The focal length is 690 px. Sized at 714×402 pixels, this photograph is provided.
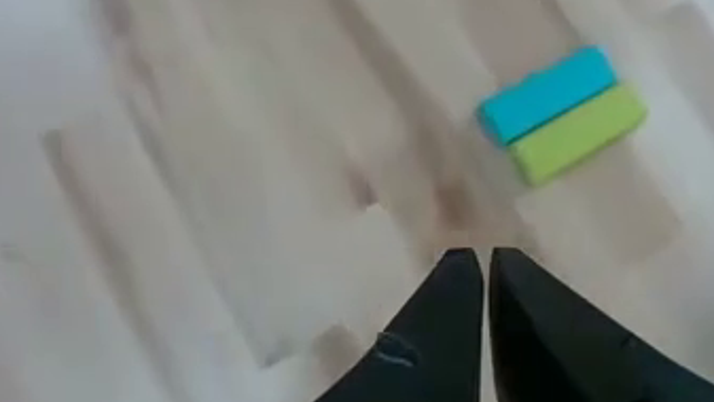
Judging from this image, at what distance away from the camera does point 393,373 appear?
6.8 cm

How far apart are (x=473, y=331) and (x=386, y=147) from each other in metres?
0.283

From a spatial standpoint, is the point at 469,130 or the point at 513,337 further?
the point at 469,130

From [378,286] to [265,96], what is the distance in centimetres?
11.4

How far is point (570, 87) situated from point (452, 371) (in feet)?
1.018

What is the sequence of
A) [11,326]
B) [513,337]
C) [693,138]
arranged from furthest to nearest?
[693,138], [11,326], [513,337]

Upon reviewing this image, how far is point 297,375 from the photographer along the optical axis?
1.090ft

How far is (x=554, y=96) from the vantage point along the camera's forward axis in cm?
34.9

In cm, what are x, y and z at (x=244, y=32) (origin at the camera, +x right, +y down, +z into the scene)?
(-5.9, -9.0, 37.0)

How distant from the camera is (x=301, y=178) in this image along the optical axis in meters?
0.353

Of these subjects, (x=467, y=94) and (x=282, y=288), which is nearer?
(x=282, y=288)

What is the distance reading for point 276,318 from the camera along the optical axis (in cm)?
33.8

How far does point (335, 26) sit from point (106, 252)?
16.2cm

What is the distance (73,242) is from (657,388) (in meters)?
0.326

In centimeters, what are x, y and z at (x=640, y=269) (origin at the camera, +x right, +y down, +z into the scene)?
(14.7, 3.6, 34.4)

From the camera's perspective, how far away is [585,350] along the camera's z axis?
2.79 inches

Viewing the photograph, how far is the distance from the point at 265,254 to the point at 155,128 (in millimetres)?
86

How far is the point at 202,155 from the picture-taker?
35.5 centimetres

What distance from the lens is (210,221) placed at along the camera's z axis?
348 millimetres

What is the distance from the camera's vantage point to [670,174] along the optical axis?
35.5 cm

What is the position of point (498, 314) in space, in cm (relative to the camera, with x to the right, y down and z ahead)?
(1.9, 1.5, 9.3)

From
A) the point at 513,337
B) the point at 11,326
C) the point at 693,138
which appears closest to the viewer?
the point at 513,337

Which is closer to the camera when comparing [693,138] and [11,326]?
[11,326]
